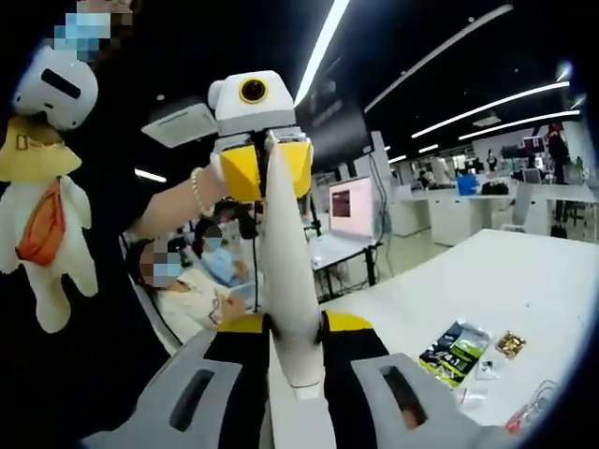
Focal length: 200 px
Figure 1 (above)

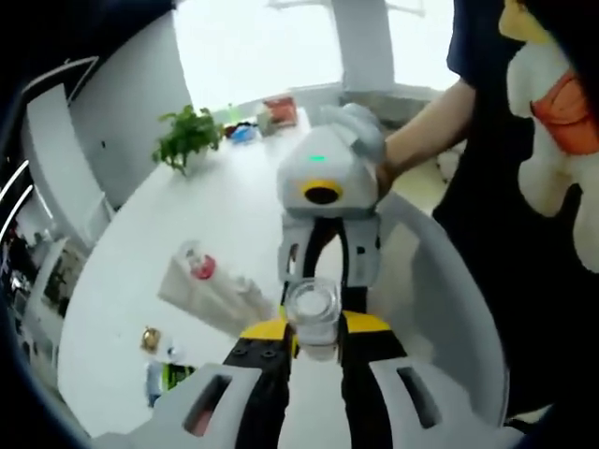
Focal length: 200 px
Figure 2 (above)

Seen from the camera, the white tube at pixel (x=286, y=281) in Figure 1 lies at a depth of 9 cm.
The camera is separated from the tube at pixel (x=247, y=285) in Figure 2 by 28 cm.
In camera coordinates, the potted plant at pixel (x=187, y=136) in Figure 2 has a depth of 72 cm.
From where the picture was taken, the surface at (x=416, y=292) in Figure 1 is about 50 cm away.
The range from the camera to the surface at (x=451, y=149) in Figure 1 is 375 cm.
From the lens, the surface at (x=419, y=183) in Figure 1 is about 384 cm away.
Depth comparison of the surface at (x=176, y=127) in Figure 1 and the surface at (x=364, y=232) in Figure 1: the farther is the surface at (x=176, y=127) in Figure 1.
